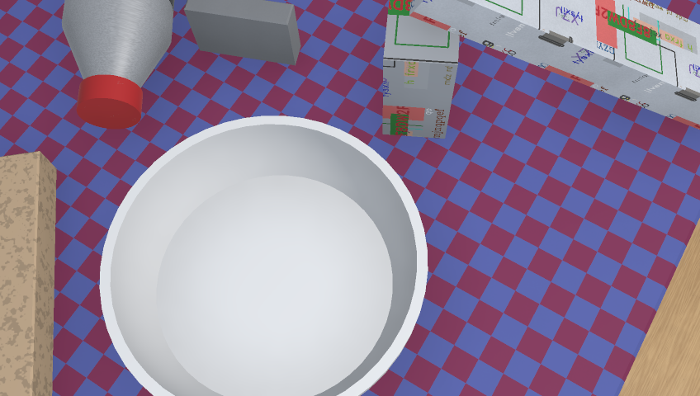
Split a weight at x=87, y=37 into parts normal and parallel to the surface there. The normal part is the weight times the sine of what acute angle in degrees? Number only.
58
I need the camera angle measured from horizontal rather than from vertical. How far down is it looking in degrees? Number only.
67
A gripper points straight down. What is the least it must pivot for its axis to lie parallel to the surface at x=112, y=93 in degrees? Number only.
66
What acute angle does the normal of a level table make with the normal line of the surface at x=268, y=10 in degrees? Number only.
0
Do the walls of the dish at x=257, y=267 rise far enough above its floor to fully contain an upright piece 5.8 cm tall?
No
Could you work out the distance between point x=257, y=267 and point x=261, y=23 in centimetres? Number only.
12.2
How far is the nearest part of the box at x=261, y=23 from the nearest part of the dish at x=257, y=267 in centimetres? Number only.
5.4
